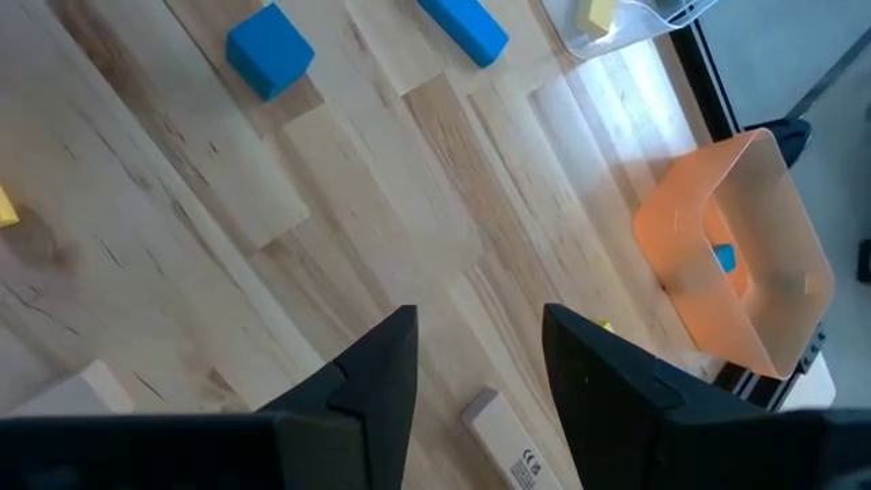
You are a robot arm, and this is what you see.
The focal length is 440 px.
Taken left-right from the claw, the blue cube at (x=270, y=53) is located 97 mm to the left.
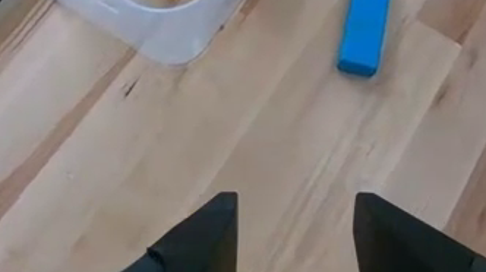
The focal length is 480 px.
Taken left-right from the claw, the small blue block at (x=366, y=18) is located 58 mm to the right.
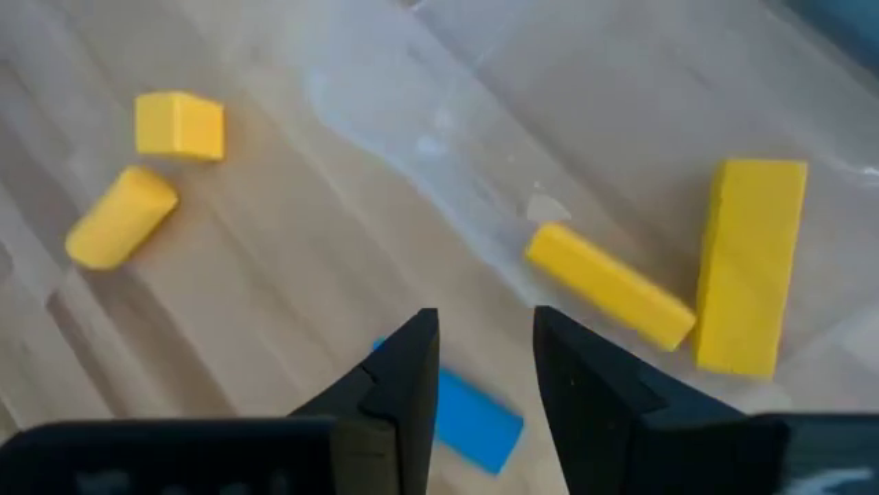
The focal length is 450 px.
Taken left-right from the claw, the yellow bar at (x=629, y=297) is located 52 mm to the right.
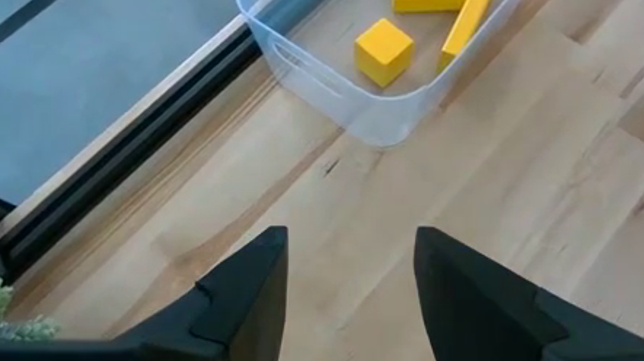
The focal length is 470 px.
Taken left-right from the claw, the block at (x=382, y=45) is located 35 mm to the right.
